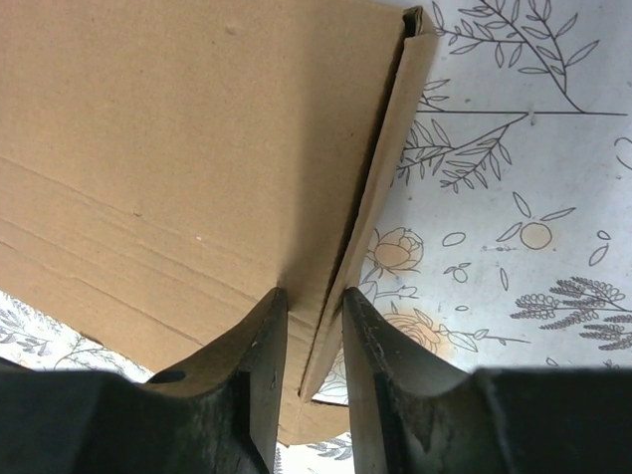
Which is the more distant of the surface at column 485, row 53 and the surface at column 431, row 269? the surface at column 431, row 269
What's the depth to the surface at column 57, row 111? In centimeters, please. 16.0 cm
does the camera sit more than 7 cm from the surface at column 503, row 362 yes
